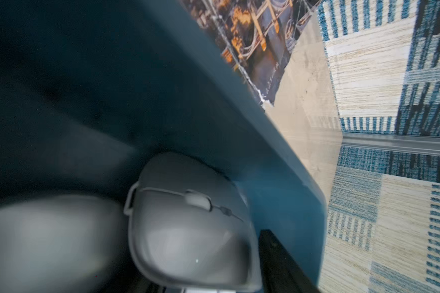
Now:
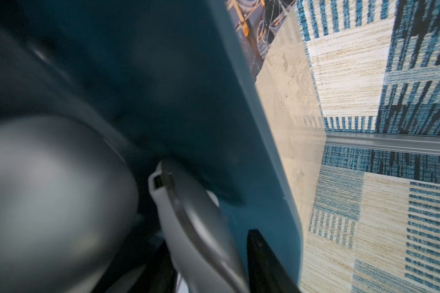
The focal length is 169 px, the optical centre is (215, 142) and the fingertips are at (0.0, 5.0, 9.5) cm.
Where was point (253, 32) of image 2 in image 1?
[282, 29]
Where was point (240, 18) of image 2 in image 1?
[273, 17]
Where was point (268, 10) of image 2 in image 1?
[295, 10]
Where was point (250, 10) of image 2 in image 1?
[281, 10]
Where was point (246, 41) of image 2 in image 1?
[277, 37]
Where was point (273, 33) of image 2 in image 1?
[299, 31]
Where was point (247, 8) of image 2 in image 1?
[278, 8]
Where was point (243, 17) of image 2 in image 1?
[275, 16]
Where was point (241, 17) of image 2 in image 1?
[273, 16]
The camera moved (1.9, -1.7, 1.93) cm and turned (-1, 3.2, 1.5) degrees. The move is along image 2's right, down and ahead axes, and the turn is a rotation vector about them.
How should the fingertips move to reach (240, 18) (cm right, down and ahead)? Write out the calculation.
Same point in image 1: (273, 17)
Lens distortion: small
With the camera's turn undone = (273, 17) rotated by (1, -3.2, -1.5) degrees = (260, 13)
Shift in x = 260 - 240 = 20 px
Pixels from centre = 260 - 215 = 45 px
Depth = (focal length · move right - pixels from centre · move ahead) / shift = (169 · 1.9 - 45 · 1.93) / 20 = (321.1 - 86.85) / 20 = 234.25 / 20 = 11.7 cm
Right of the camera ≈ 1.8 cm
Down from the camera ≈ -8.0 cm
Offset = (right, down, depth) - fingertips = (1.8, -8.0, 11.7) - (0.0, 5.0, 9.5) = (1.8, -13.0, 2.2) cm
Would the fingertips close on that exact spot? no
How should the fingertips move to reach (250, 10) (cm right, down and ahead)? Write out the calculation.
Same point in image 1: (281, 10)
Lens distortion: small
With the camera's turn undone = (281, 10) rotated by (1, -3.2, -1.5) degrees = (268, 6)
Shift in x = 268 - 250 = 18 px
Pixels from centre = 268 - 215 = 53 px
Depth = (focal length · move right - pixels from centre · move ahead) / shift = (169 · 1.9 - 53 · 1.93) / 18 = (321.1 - 102.29) / 18 = 218.81 / 18 = 12.2 cm
Right of the camera ≈ 2.6 cm
Down from the camera ≈ -8.9 cm
Offset = (right, down, depth) - fingertips = (2.6, -8.9, 12.2) - (0.0, 5.0, 9.5) = (2.6, -13.9, 2.7) cm
Would the fingertips close on that exact spot? no
